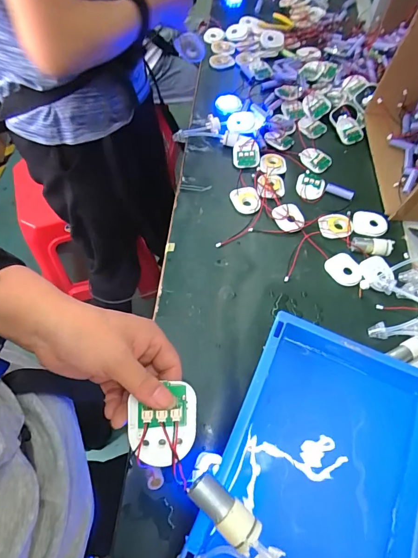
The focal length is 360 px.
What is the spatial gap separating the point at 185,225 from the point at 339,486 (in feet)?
1.451

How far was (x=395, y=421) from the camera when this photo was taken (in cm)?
43.5

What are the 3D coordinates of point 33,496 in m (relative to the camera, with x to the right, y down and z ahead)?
(-0.119, 0.148, 0.246)

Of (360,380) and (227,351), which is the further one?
(227,351)

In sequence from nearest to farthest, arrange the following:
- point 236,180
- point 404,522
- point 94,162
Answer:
1. point 404,522
2. point 94,162
3. point 236,180

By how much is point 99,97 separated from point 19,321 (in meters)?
0.455

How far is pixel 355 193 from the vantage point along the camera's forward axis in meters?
0.656

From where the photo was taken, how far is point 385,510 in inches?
15.96

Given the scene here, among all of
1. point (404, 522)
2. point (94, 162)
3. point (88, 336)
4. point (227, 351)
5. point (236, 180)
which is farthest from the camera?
point (236, 180)

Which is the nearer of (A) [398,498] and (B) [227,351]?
(A) [398,498]

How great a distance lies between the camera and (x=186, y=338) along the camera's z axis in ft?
1.727

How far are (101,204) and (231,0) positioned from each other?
0.745 meters

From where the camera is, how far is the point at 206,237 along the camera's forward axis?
2.016ft

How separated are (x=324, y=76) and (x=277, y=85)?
103 millimetres

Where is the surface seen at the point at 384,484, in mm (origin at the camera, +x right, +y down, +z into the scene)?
(205, 240, 417)

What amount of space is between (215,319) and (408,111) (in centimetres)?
59.7

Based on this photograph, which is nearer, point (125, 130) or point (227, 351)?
point (227, 351)

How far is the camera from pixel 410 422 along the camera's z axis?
1.416 ft

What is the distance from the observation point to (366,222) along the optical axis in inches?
24.84

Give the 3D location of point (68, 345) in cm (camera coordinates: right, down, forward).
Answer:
(-9.5, 4.5, 24.4)

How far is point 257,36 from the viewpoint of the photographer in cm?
87.8

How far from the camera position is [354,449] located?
43.9cm

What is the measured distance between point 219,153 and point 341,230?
28.4 cm
